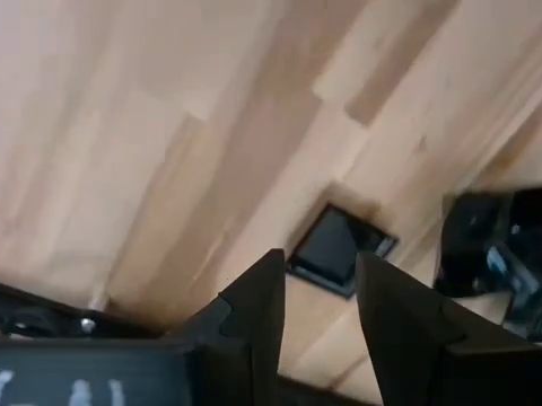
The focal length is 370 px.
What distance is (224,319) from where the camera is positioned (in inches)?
2.50

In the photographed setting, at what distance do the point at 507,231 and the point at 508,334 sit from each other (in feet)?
0.713

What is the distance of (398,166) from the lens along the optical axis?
242 millimetres

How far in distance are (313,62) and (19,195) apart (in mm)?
195

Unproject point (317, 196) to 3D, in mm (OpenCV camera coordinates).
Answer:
(32, -4, 248)

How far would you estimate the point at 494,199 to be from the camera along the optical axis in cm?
23.8

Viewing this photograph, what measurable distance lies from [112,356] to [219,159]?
202mm

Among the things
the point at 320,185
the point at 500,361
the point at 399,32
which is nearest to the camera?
the point at 500,361

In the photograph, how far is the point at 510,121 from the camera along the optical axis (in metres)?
0.235

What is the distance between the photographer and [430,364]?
0.201 ft

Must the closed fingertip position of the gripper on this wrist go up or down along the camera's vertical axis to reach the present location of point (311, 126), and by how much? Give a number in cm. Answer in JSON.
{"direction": "up", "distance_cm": 6.7}

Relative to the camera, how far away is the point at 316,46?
207 millimetres

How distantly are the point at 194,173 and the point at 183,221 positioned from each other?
3.6cm

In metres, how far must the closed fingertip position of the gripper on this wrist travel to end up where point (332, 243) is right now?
0.152

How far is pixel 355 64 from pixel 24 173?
207mm

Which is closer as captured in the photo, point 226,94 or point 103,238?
point 226,94

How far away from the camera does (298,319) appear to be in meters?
0.295

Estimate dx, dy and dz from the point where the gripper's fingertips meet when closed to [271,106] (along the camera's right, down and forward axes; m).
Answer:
(-0.017, -0.078, 0.111)

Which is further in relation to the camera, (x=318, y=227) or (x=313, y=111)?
(x=318, y=227)

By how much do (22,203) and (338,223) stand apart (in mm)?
202

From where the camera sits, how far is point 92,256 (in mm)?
255

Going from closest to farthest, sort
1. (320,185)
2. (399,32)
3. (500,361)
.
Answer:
1. (500,361)
2. (399,32)
3. (320,185)

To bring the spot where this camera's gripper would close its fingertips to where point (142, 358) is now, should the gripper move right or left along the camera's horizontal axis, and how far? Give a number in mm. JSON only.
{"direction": "left", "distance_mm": 29}

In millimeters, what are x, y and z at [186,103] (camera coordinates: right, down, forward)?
(-48, -58, 215)

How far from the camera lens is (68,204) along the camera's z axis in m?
0.237

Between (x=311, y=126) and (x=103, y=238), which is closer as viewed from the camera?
(x=311, y=126)

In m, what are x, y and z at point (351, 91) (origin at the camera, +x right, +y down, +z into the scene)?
(0.049, -0.067, 0.219)
